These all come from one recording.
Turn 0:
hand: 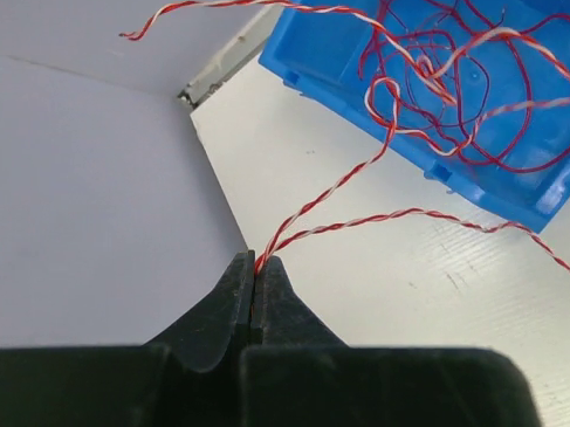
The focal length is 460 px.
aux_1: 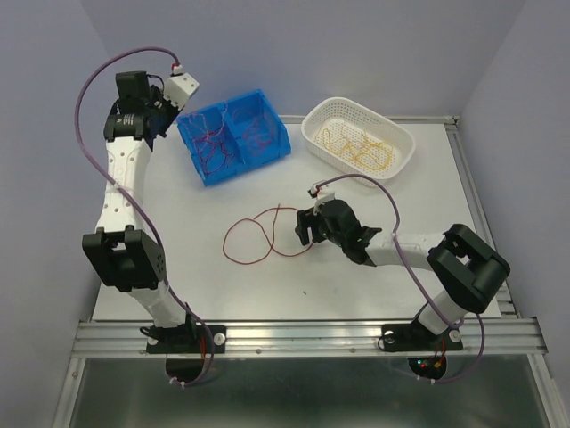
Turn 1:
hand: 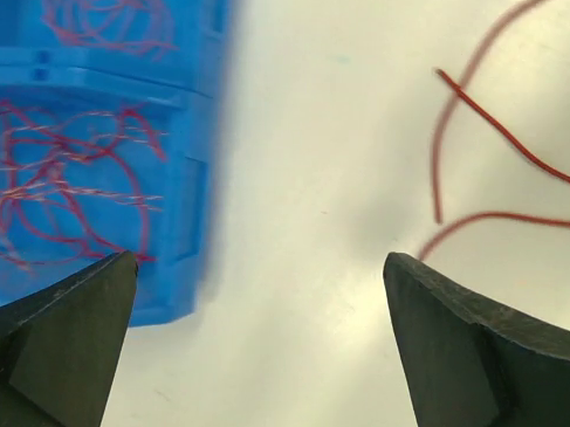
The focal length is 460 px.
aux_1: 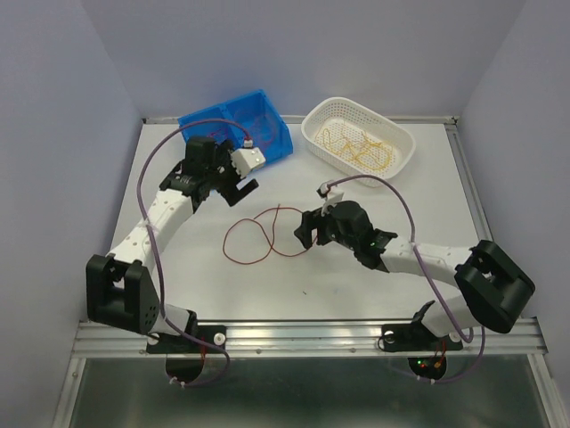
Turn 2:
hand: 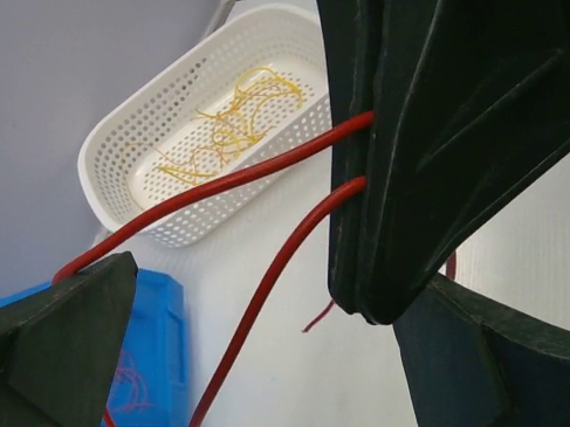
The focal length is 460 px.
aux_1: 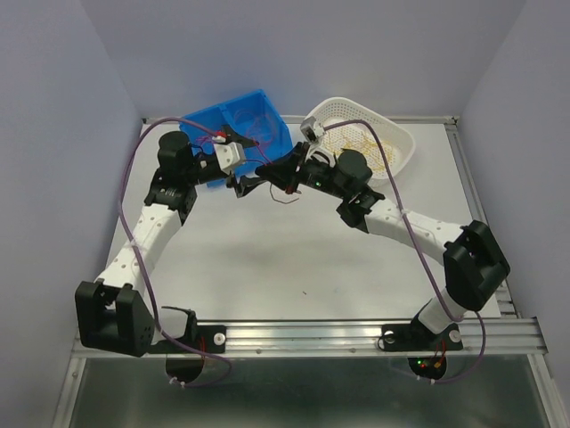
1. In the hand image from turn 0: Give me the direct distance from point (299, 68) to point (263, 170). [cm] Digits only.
14.9
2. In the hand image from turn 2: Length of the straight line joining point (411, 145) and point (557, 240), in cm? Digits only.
37.7
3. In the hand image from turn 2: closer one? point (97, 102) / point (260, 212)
point (260, 212)
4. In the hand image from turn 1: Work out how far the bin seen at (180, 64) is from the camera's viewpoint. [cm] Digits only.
28.8
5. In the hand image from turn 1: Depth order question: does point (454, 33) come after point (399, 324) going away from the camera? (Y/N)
Y.
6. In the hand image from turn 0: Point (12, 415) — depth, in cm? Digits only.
3.0
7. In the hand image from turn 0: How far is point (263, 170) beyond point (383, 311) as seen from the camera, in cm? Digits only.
6.7
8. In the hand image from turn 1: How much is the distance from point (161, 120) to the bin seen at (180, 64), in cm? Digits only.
6.9
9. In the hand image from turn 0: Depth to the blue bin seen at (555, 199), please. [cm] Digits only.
31.1
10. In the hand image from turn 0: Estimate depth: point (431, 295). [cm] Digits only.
40.8
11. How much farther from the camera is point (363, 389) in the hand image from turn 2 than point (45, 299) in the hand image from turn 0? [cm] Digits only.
6.9
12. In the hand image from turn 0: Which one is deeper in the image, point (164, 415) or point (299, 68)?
point (299, 68)
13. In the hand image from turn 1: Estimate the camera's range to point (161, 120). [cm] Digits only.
34.6
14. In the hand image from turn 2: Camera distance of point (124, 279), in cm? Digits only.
14.0
